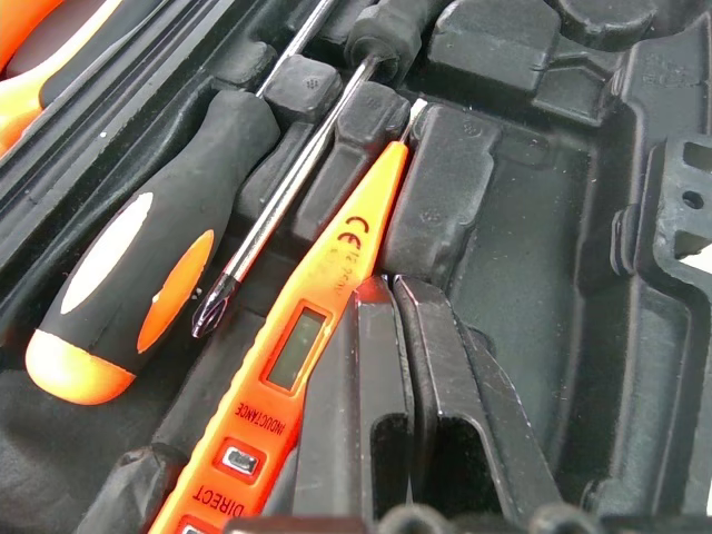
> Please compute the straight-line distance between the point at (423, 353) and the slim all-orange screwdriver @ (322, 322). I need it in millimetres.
Best guess: 28mm.
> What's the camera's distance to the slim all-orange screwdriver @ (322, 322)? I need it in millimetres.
The depth is 88mm.
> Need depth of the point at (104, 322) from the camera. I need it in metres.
About 0.084m from the camera.
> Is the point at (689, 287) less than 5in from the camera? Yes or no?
Yes.
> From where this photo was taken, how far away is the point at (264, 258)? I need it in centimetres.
The camera is 10.7cm from the point at (264, 258).
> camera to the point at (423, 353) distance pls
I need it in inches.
Roughly 2.6in from the viewpoint.
